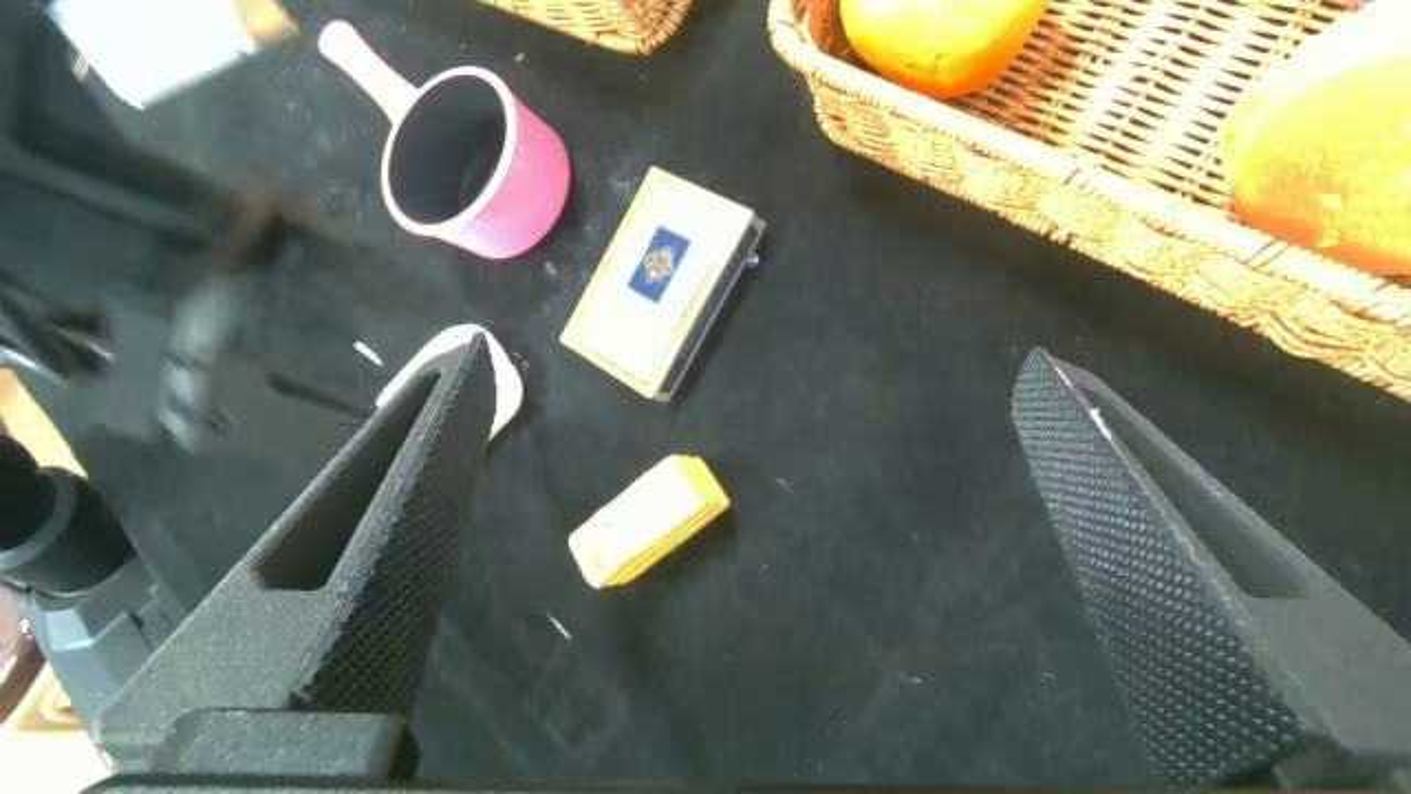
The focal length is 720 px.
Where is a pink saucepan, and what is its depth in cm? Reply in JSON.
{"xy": [472, 155], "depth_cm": 41.2}
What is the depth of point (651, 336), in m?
0.339
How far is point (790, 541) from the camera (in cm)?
31.3
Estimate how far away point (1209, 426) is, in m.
0.254
